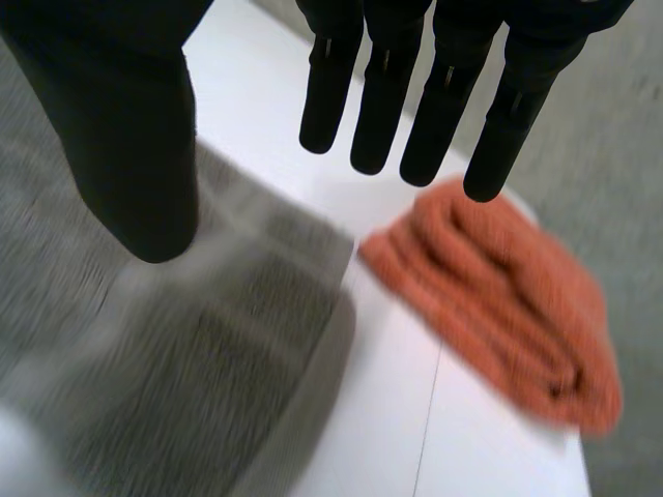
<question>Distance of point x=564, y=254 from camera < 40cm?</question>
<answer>Yes.</answer>
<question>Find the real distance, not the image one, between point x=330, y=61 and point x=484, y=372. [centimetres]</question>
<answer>Approx. 22.0cm.</answer>
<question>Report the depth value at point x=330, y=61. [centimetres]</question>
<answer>Approx. 13.3cm.</answer>
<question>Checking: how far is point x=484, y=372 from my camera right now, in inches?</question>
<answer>Approx. 10.5in.</answer>
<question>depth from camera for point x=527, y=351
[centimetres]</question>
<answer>Approx. 26.0cm.</answer>
